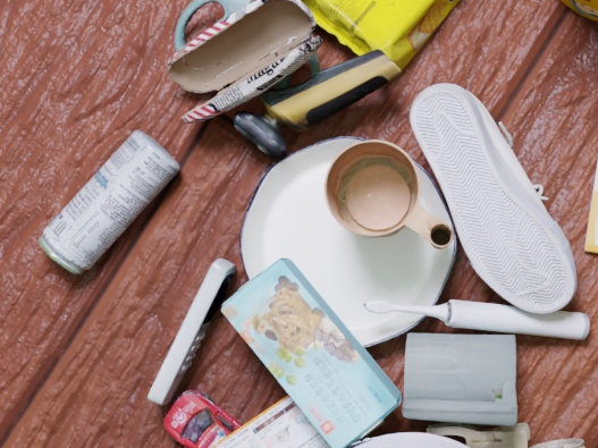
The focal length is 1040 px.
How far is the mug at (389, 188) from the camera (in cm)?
94.1
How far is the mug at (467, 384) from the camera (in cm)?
96.5
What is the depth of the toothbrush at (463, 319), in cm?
98.4
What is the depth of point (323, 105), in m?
0.957
